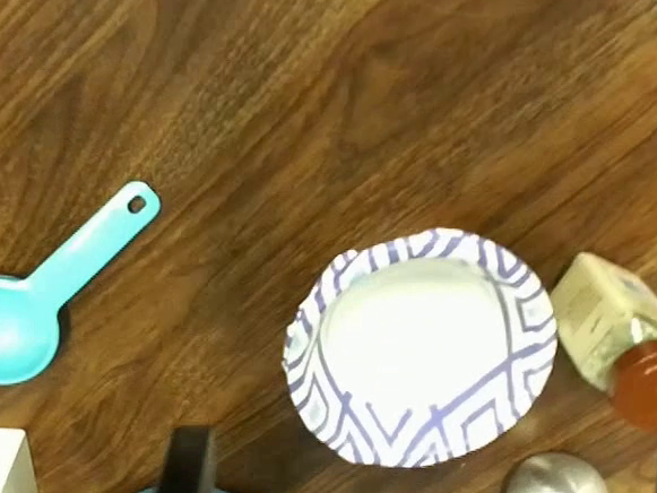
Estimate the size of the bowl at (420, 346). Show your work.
Real span ≈ 14.9 cm
Edges: (289, 385), (552, 315)
Span in the image = √((552 − 289)² + (385 − 315)²) = 272 px
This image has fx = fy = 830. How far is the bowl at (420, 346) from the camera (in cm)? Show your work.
Distance = focal length × real span / span in the image = 830 × 14.9 / 272 = 45.5 cm
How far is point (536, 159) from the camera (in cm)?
43.8
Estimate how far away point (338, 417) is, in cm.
48.6
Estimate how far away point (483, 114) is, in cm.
42.5
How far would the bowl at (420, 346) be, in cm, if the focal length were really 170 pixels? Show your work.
Distance = focal length × real span / span in the image = 170 × 14.9 / 272 = 9.3 cm
